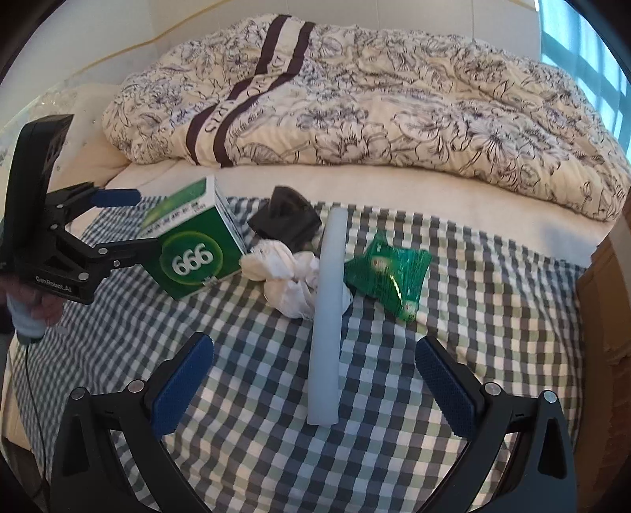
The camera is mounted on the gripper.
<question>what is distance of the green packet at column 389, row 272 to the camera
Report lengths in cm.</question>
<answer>That's 18.3 cm.</answer>
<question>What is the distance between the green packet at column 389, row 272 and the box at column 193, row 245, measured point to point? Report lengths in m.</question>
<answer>Straight line: 0.163 m.</answer>
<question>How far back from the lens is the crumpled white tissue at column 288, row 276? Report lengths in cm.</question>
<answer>The camera is 19.3 cm from the crumpled white tissue at column 288, row 276.</answer>
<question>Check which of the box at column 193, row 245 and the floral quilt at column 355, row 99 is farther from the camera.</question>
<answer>The farther one is the floral quilt.</answer>
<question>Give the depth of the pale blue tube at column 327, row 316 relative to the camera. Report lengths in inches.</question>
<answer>I'd say 6.8 in.</answer>
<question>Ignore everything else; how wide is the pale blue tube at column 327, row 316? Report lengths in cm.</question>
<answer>1.9 cm or so.</answer>
